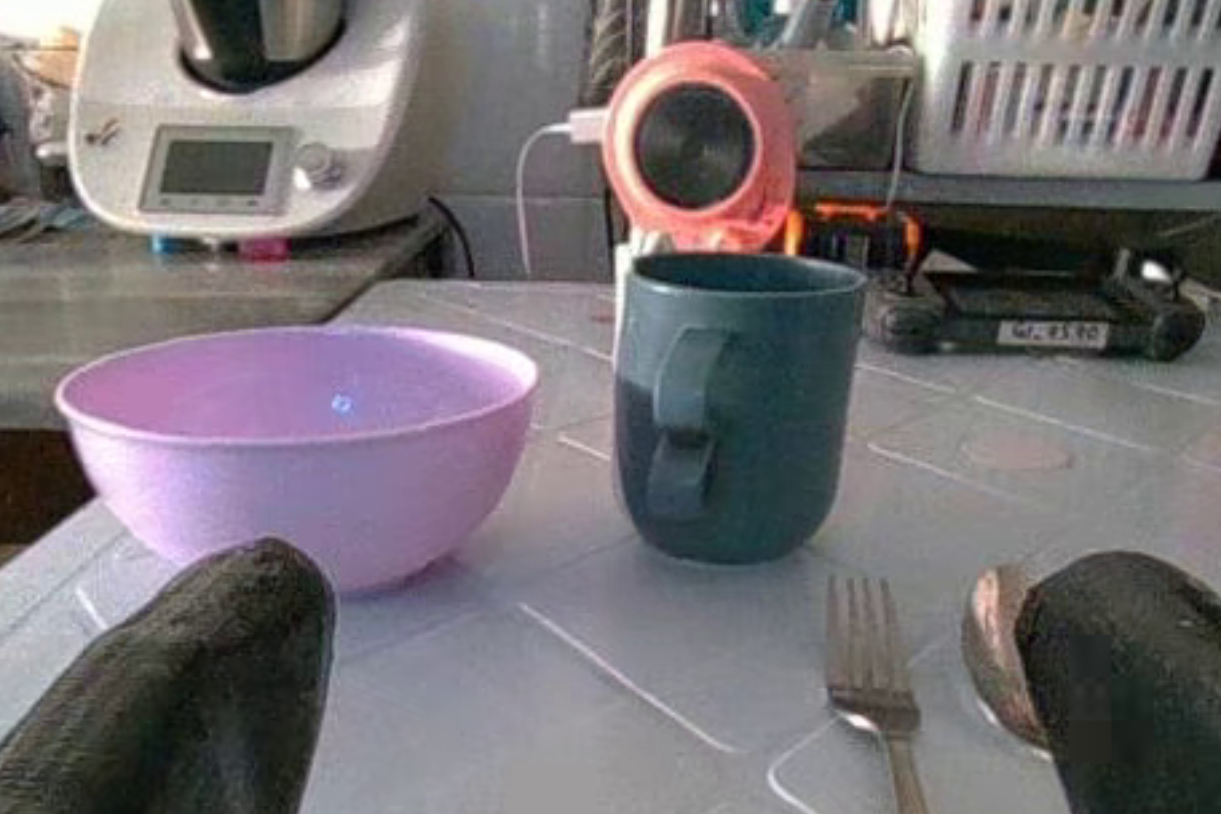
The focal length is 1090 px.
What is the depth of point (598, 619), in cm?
32.0
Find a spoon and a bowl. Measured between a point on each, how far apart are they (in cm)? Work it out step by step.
Spoon: at (986, 670), depth ~ 28.7 cm
Bowl: at (362, 448), depth ~ 27.6 cm
Difference in the image plane ~ 17.3 cm
Depth difference = 28.7 - 27.6 = 1.1 cm
Straight-line distance = sqrt(difference in the image plane**2 + depth difference**2) = sqrt(17.3**2 + 1.1**2) = 17.3 cm
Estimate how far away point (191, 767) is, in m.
0.070
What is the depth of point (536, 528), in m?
0.380
